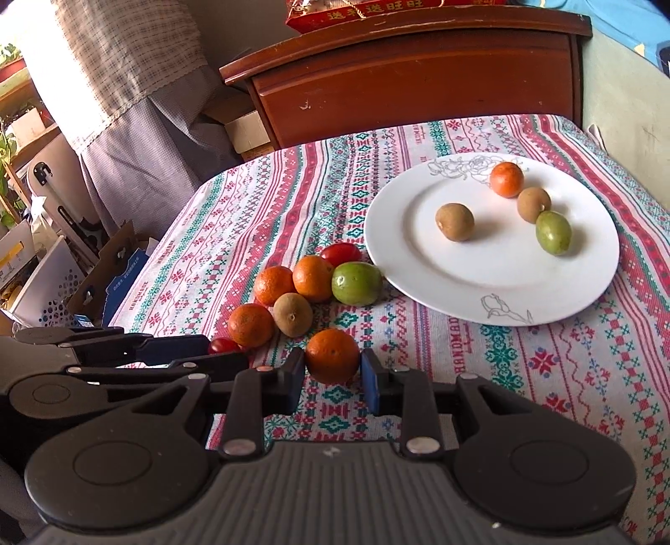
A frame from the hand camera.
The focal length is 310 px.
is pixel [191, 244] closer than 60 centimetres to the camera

Yes.

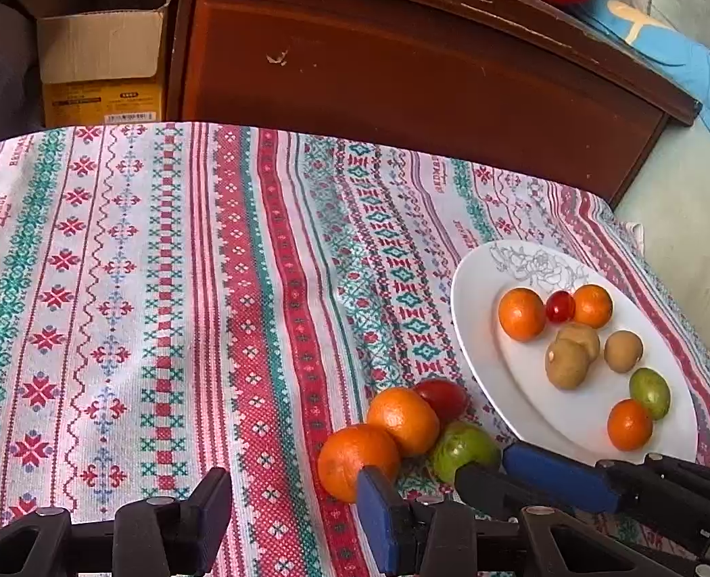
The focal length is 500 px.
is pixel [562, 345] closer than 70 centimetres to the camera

Yes.

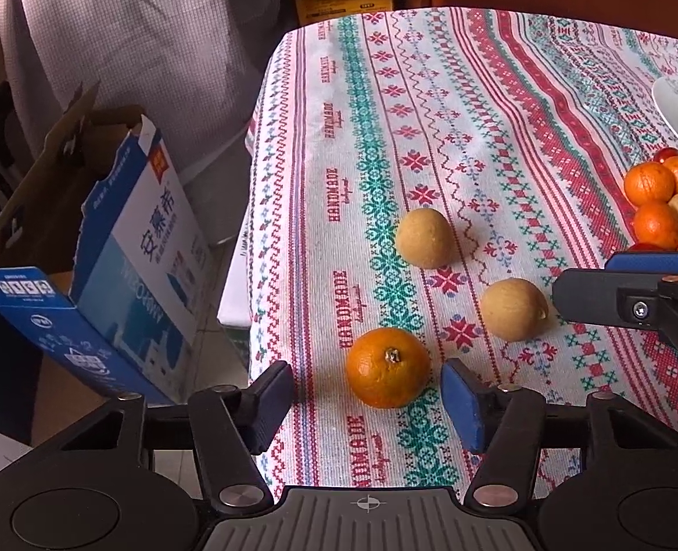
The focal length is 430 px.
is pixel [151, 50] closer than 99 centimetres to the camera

Yes.

